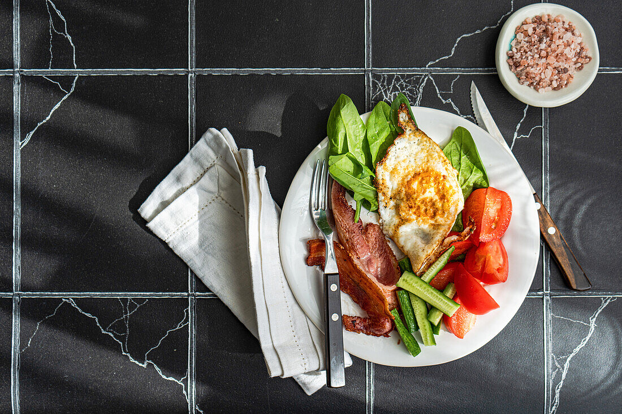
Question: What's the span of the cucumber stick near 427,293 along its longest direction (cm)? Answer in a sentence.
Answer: The maximum extent of the cucumber stick near 427,293 is roughly 5.3 cm.

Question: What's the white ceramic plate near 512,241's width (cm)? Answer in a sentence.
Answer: The real-world width of the white ceramic plate near 512,241 is close to 21.9 cm.

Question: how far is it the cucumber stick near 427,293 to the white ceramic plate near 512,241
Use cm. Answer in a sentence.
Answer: In the real scene, the cucumber stick near 427,293 and the white ceramic plate near 512,241 are separated by 8.6 cm, point to point.

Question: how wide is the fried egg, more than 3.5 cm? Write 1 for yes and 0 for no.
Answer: 1

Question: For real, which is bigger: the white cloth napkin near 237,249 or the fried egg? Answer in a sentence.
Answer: Between the white cloth napkin near 237,249 and the fried egg, the one that would be longer end to end is the white cloth napkin.

